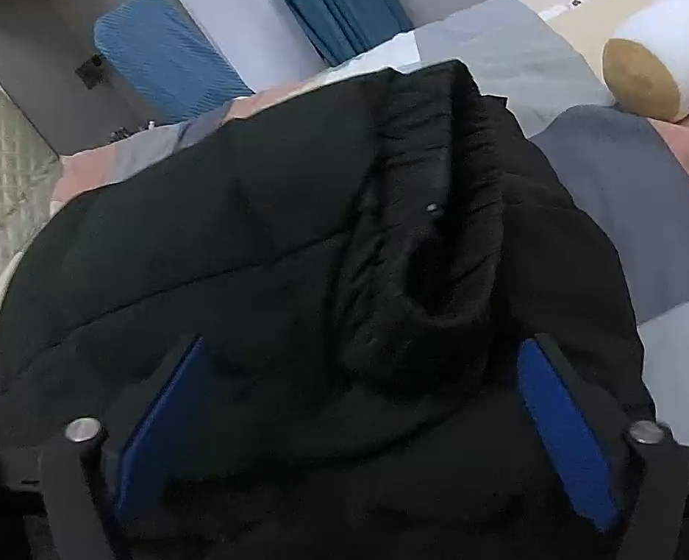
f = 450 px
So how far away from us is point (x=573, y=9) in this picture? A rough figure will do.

The camera's distance to point (x=573, y=9) comes out to 414 millimetres.

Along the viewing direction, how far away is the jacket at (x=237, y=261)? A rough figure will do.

The distance from the camera to the jacket at (x=237, y=261) is 156 millimetres.

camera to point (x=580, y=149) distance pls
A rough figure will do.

Point (x=580, y=149) sits 276 millimetres from the camera.

